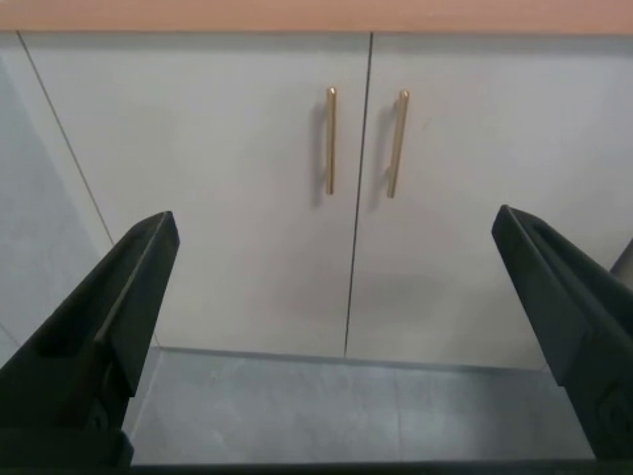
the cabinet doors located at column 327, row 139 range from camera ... 490 millimeters
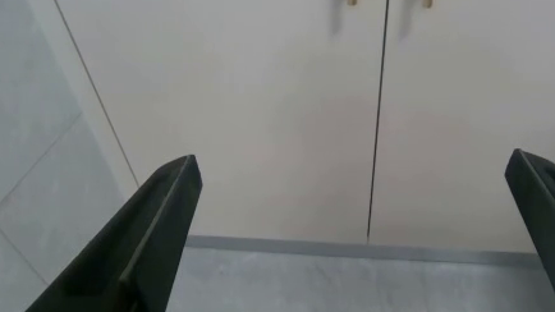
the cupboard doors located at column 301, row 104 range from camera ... 560 millimeters
